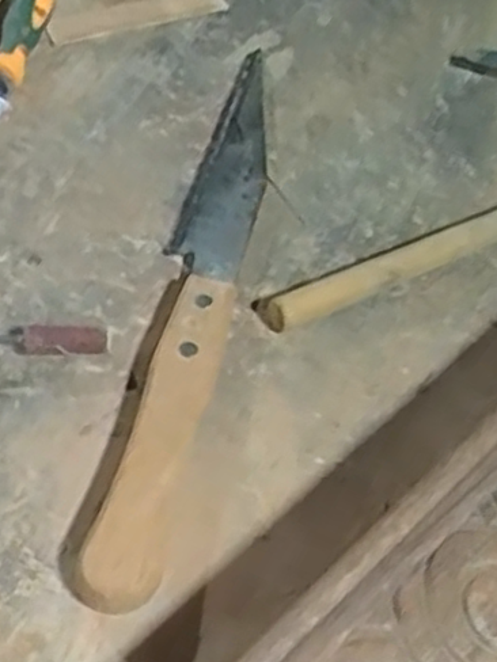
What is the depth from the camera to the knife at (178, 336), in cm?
37.6
